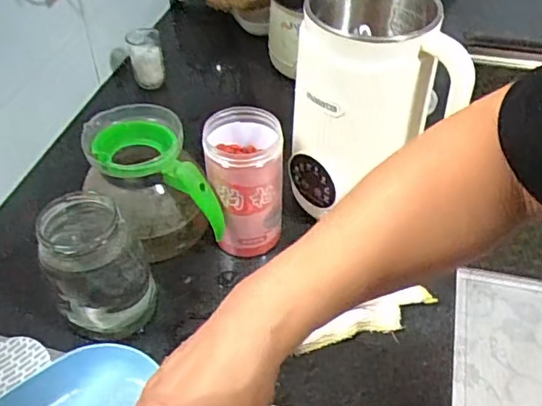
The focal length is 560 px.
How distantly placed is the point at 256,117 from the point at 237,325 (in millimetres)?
315

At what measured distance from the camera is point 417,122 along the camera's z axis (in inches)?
22.14

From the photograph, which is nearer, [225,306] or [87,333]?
[225,306]

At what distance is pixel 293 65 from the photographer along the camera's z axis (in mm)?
858

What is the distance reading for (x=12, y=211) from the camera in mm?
741

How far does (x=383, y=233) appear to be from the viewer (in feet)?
1.022

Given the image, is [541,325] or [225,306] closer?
[225,306]

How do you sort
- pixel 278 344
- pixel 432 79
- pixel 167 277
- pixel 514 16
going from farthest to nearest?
pixel 514 16
pixel 167 277
pixel 432 79
pixel 278 344

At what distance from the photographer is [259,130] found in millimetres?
630

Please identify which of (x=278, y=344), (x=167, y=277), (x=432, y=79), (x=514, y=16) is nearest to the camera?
(x=278, y=344)

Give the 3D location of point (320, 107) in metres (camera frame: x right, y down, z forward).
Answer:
(0.049, -0.095, 0.555)

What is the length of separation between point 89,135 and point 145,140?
0.060 m

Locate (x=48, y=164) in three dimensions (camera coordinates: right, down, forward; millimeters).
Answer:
(-307, -54, 772)

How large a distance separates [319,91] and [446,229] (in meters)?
0.263

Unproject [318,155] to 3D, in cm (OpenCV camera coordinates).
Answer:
(5.0, -5.0, 59.2)

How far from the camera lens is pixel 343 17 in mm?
614

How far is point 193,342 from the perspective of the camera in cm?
33.2

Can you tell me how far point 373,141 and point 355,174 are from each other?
0.041m

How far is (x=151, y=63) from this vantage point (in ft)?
2.713

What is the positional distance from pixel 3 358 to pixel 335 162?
0.384 meters

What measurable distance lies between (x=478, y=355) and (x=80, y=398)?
3.989 feet

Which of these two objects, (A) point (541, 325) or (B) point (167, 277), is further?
(A) point (541, 325)

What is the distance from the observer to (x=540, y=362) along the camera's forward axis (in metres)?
1.370
